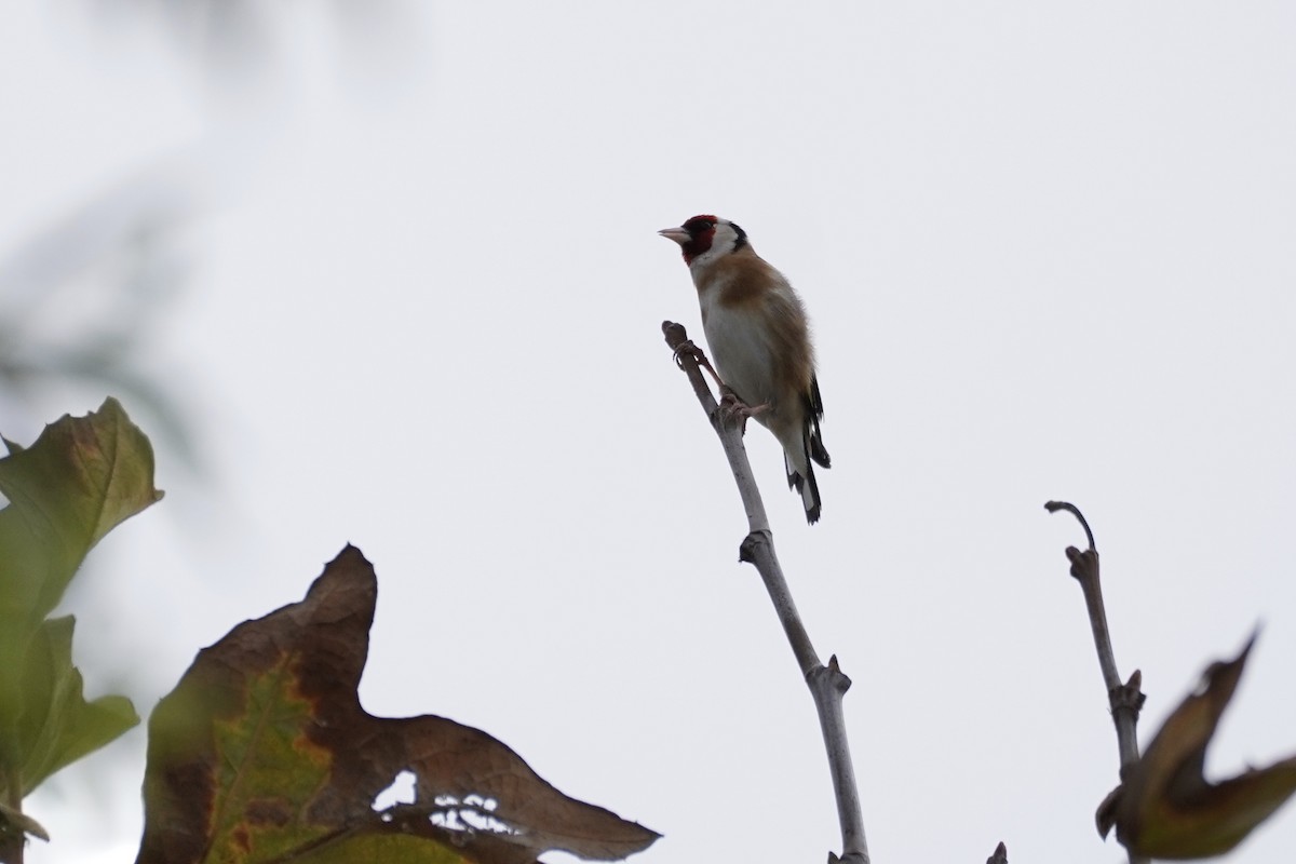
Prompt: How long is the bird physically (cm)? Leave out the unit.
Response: 12.0

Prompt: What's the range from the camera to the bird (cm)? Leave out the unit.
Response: 83.2

